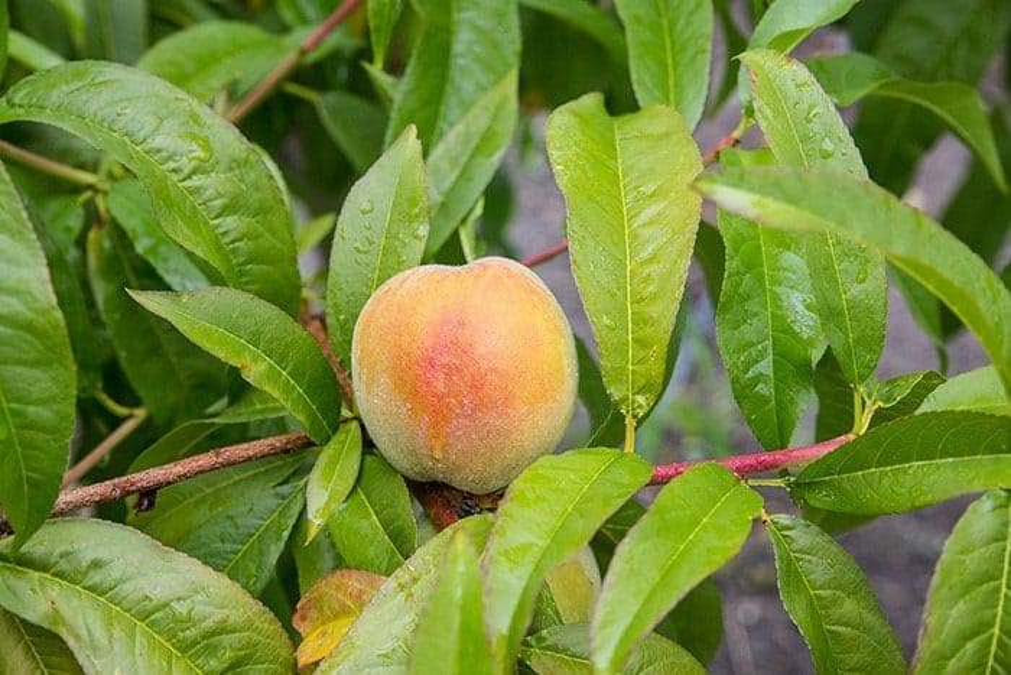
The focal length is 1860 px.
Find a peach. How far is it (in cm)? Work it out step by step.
Position in the image: (464, 373)
Edges: (461, 266), (473, 492)
Apparent size = √((473 − 461)² + (492 − 266)²) = 226 px
Physical size ≈ 6.4 cm
Distance = focal length × physical size / apparent size = 1860 × 6.4 / 226 = 52.7 cm
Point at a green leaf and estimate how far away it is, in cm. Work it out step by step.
Position in the image: (831, 255)
Edges: (779, 55), (871, 370)
Apparent size = √((871 − 779)² + (370 − 55)²) = 328 px
Physical size ≈ 9.3 cm
Distance = focal length × physical size / apparent size = 1860 × 9.3 / 328 = 52.7 cm
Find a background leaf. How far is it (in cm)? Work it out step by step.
Position in the image: (627, 233)
Edges: (598, 94), (641, 412)
Apparent size = √((641 − 598)² + (412 − 94)²) = 321 px
Physical size ≈ 9.1 cm
Distance = focal length × physical size / apparent size = 1860 × 9.1 / 321 = 52.7 cm
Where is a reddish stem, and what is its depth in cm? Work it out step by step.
Position in the image: (756, 460)
Edges: (650, 479), (852, 438)
Apparent size = √((852 − 650)² + (479 − 438)²) = 206 px
Physical size ≈ 5.7 cm
Distance = focal length × physical size / apparent size = 1860 × 5.7 / 206 = 51.5 cm
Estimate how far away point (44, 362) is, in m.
0.480
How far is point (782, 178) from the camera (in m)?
0.433
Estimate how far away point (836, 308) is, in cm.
52.7
